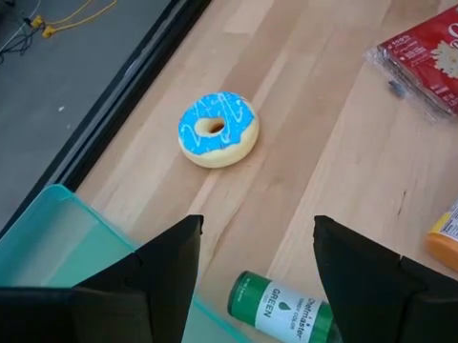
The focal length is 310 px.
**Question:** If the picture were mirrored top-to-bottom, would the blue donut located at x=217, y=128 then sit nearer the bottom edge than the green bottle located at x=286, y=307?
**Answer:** Yes.

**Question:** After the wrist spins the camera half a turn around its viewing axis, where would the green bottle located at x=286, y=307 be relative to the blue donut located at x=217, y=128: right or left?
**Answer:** Left.

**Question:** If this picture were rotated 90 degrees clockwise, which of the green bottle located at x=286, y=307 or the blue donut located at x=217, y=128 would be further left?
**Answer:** The green bottle.

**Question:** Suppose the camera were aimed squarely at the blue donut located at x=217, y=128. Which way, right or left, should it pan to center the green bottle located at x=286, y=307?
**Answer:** Right.

